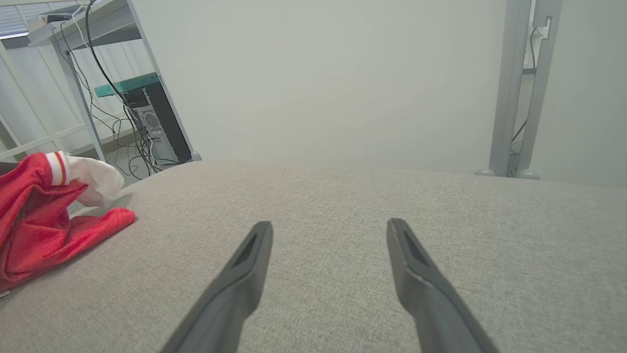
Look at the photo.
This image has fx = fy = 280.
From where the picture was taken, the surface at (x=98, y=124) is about 213.8cm away.
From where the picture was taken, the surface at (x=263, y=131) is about 83.8cm away.
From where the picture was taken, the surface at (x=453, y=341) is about 5.8cm away.
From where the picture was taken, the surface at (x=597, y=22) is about 38.8cm away.
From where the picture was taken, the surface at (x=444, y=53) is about 51.0cm away.
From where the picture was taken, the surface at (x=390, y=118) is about 61.6cm away.
